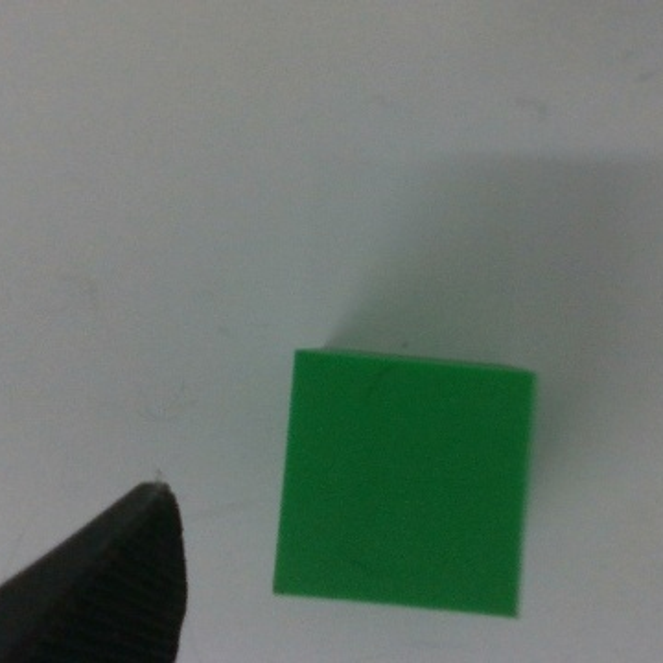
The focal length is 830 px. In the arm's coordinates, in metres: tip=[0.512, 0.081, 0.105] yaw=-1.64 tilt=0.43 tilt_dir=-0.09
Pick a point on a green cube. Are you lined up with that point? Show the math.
Green cube: pixel (404, 481)
Going straight down, the gripper lands at: (417, 517)
Gap right in the image ≈ -0.002 m
Gap up in the image ≈ 0.007 m
Image right, in the arm's axes = (cos(yaw), sin(yaw)) = (cos(-1.64), sin(-1.64)) = (-0.069, -0.998)
Image up, in the arm's axes = (-sin(yaw), cos(yaw)) = (0.998, -0.069)
Move = gap right · image right + gap up · image up = -0.002 · (-0.069, -0.998) + 0.007 · (0.998, -0.069) = (0.007, 0.002) m
Goal = tip + move = (0.512, 0.081) + (0.007, 0.002) = (0.519, 0.083) m
Distance to move = √(0.007² + 0.002²) = 0.007 m
Lined up (within 0.02 m)? 0.007 < 0.02, so yes
